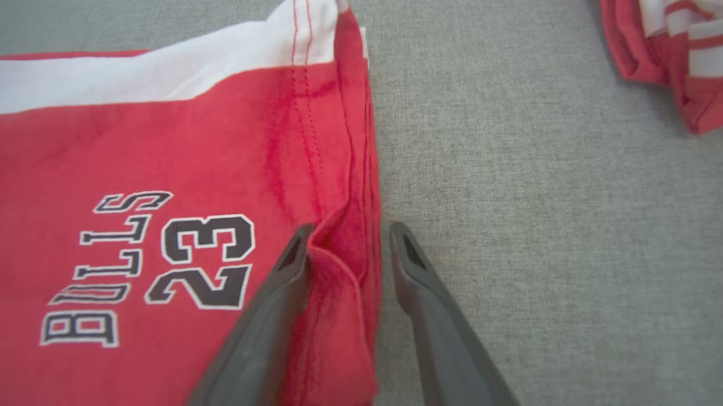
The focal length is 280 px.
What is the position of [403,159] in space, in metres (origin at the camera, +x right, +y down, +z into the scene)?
(0.016, -0.026, 0.112)

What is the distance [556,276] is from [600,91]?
80mm

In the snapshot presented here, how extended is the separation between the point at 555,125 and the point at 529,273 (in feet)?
0.199

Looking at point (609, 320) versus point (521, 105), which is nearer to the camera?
point (609, 320)

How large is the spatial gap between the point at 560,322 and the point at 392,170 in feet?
0.259

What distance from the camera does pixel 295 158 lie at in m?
0.117

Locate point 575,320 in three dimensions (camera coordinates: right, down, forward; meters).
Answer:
(0.070, 0.032, 0.090)

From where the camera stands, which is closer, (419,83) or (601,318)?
(601,318)

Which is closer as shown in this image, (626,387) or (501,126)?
(626,387)

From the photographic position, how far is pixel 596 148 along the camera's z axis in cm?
10.4

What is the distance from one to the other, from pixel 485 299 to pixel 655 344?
2.18 inches

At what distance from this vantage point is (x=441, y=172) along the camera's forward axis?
10.8cm

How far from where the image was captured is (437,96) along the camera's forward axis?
0.389ft

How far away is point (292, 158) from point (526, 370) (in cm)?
11.6

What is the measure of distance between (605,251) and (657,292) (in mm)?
21

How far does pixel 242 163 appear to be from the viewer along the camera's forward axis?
118mm

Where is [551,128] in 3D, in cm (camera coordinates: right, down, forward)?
(7.4, -3.8, 10.8)

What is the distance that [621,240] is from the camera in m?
0.094

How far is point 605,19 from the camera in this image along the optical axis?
11.8cm

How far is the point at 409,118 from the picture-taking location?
117 millimetres

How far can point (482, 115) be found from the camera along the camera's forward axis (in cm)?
11.3
